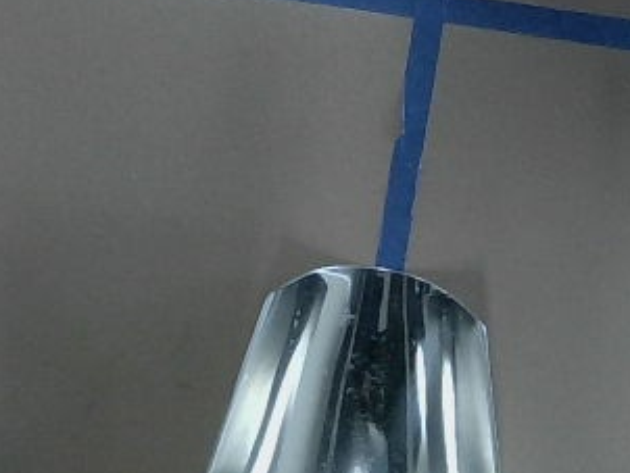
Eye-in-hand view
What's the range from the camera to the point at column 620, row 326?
31.9 cm.
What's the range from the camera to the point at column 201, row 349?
32.6 cm.
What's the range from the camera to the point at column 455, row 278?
32.2 cm.
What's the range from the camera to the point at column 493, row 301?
32.1 cm.
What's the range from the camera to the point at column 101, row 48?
32.8 cm.
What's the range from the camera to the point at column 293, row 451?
29.6 cm.
